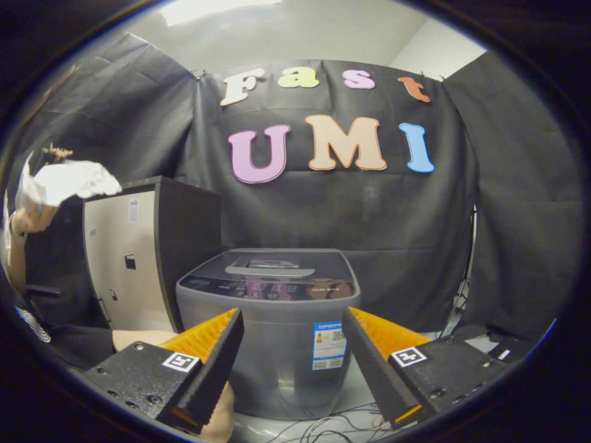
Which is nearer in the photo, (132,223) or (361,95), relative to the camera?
(132,223)

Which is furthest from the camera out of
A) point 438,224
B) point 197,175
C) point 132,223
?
point 197,175

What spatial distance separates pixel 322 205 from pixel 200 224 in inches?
19.30

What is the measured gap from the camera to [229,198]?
0.893 meters

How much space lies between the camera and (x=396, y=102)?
75.2 cm

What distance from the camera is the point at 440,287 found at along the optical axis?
2.535ft

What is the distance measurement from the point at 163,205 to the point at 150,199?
0.032 meters

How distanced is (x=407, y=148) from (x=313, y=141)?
43.3cm

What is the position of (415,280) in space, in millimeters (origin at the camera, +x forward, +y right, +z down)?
(782, 562, 311)

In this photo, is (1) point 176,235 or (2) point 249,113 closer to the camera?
(1) point 176,235

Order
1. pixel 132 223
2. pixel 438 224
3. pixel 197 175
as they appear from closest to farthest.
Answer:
pixel 132 223 < pixel 438 224 < pixel 197 175

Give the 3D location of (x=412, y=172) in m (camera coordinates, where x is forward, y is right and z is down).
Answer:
(0.768, 0.521, -0.256)

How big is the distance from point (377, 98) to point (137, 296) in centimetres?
126.1

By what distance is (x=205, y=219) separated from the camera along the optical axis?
0.524 meters

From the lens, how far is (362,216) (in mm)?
796

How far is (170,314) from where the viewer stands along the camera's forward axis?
1.028 ft

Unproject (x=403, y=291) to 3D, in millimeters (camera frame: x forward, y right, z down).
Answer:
(791, 506, 371)

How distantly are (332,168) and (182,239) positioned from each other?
0.636 metres

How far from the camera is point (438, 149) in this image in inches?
29.04

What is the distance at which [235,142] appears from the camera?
85.8cm

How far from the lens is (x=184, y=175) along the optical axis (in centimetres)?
89.4

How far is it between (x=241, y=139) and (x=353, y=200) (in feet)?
1.966

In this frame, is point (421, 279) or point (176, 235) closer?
point (176, 235)
